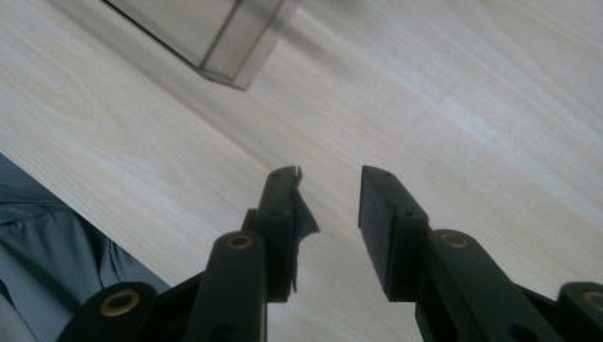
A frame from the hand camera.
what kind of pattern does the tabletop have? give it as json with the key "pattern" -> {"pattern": "wood grain"}
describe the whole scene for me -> the view looks down past two dark gripper fingers onto a light wood-look surface. the corner of a see-through container pokes in from the top, and what looks like someone's grey clothing shows at the lower left. there's nothing held between the fingers.
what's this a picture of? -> a black two-fingered gripper held open above a pale wooden surface, with part of a clear container near the top and some grey fabric at the left edge.
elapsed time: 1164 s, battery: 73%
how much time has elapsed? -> 1164 s
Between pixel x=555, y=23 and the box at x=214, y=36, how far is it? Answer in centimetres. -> 19.3cm
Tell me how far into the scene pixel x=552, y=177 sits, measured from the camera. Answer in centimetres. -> 17.4cm
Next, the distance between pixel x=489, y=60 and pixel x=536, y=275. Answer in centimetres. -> 12.8cm
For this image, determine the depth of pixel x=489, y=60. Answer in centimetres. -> 17.3cm
